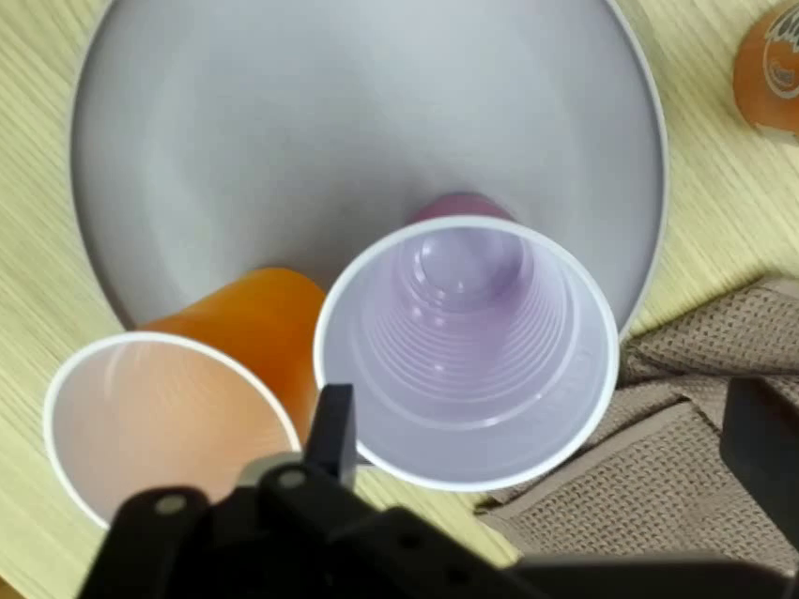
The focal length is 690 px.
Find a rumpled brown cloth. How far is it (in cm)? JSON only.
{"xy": [668, 479], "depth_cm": 33.0}
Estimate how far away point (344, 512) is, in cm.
10.4
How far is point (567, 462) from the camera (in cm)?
34.0
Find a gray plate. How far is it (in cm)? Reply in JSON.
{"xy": [330, 94], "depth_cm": 29.5}
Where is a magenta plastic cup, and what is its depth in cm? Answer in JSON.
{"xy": [466, 351], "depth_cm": 29.6}
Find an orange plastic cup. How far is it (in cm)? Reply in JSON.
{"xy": [165, 414], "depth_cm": 28.4}
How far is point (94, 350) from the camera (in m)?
0.239
